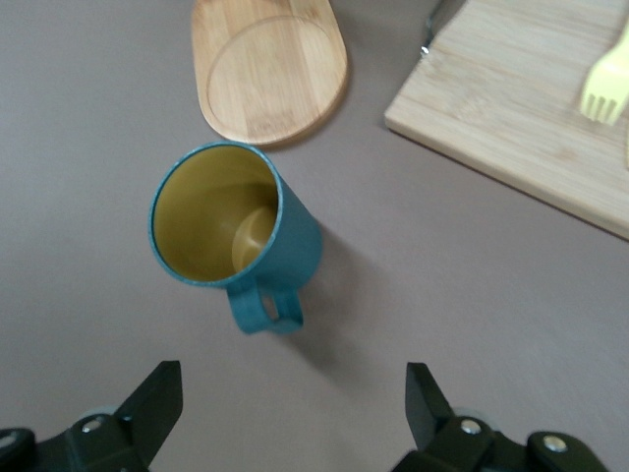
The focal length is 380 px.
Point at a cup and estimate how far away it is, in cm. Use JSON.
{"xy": [230, 228], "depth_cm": 28.9}
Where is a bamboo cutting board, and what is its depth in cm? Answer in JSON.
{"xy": [269, 56], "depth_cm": 33.7}
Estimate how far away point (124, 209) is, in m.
0.347
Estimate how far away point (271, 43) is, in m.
0.340
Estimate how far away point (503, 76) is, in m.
0.268
